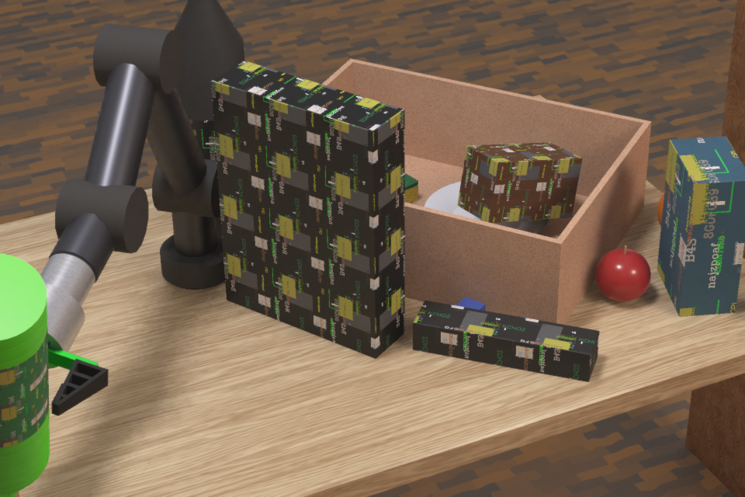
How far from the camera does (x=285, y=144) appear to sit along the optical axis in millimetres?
1689

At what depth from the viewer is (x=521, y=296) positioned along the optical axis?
178.4 centimetres

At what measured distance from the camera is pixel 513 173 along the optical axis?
6.177 feet

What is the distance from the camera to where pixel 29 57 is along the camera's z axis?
13.501 feet

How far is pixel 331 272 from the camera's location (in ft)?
5.700

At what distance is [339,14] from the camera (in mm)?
4311

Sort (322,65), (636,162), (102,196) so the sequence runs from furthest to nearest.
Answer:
(322,65) > (636,162) > (102,196)

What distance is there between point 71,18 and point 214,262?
2594 mm

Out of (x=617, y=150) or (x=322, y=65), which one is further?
(x=322, y=65)

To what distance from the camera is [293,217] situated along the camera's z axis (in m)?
1.732

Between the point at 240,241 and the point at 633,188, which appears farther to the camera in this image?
the point at 633,188

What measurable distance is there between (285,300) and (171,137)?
0.221 meters

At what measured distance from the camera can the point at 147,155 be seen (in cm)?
368.4

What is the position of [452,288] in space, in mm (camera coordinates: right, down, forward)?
(89, 44, 1822)

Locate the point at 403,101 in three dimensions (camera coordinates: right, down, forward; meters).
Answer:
(0.040, -0.187, 2.090)

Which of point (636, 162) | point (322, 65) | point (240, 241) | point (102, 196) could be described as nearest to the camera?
point (102, 196)

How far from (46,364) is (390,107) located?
18.53 inches

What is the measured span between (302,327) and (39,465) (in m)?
0.419

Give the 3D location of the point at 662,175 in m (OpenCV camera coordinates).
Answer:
(0.631, -0.158, 3.583)

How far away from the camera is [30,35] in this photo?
4.223m

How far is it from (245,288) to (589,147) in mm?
470

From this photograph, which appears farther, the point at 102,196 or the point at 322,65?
the point at 322,65

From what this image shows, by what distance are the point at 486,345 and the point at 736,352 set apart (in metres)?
0.270
